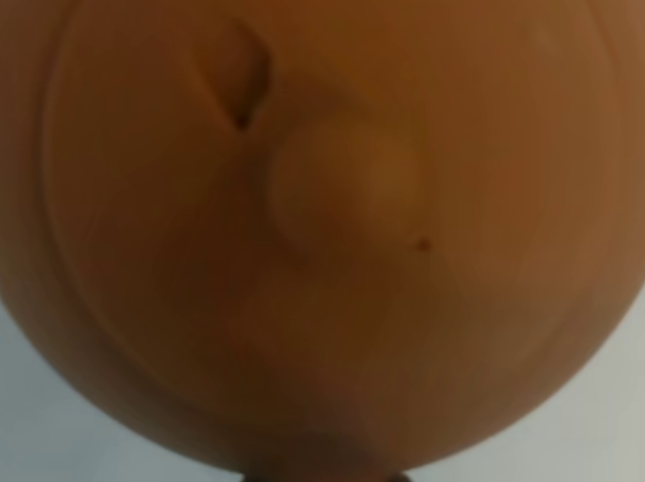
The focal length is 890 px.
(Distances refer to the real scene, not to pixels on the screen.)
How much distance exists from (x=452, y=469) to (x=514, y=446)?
0.052 feet

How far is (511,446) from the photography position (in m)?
0.215

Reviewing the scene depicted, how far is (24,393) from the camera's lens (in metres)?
0.197

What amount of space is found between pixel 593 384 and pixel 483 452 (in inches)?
1.20

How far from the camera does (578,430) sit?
216mm

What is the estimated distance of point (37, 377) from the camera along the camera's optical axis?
196 millimetres

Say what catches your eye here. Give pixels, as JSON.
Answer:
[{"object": "teapot", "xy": [319, 173]}]

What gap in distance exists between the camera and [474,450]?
0.214 m

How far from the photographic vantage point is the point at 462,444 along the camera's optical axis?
0.206 m

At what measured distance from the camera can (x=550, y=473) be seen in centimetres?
22.1

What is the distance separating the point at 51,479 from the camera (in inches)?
8.19

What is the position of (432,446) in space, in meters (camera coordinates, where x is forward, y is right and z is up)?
(0.202, 0.025, -0.047)

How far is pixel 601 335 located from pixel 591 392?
0.70 inches

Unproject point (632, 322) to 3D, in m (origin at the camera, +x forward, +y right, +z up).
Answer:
(0.205, 0.070, -0.019)
